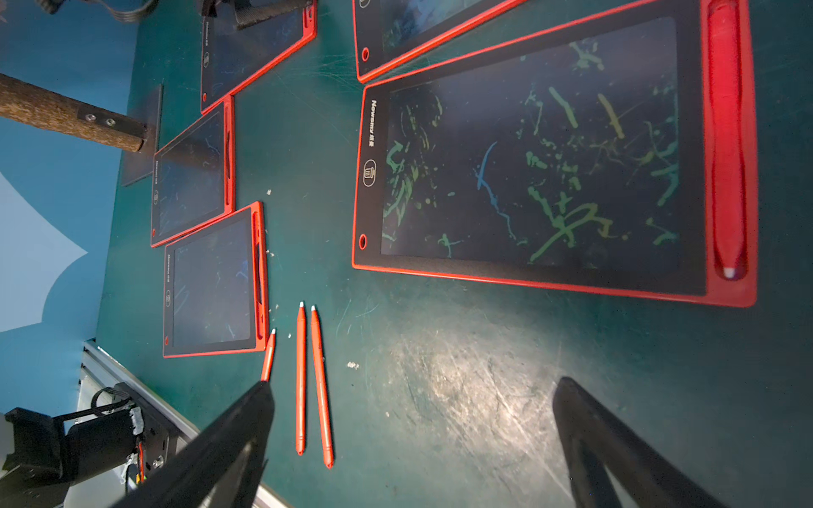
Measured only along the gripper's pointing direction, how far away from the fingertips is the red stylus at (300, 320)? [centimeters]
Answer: Approximately 13.8 cm
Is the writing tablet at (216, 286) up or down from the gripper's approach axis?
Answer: Down
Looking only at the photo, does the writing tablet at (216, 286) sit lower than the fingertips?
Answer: No
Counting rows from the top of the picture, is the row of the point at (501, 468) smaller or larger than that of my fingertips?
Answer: Larger
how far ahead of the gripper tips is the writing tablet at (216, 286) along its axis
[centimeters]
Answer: Approximately 21.5 cm
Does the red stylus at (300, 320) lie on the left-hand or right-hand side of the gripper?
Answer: Left
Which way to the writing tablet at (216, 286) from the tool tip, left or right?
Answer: Left
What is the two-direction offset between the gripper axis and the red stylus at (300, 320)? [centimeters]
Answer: 9.8 cm to the left / 9.1 cm down
